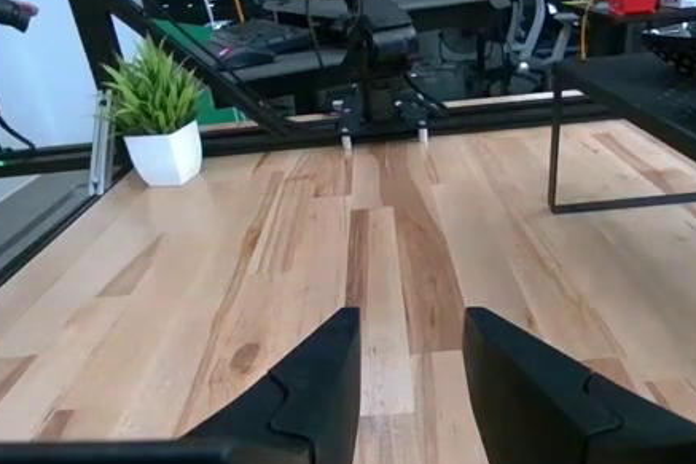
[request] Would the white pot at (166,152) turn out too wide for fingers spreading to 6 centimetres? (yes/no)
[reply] Yes
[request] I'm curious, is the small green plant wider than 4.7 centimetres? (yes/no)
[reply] Yes
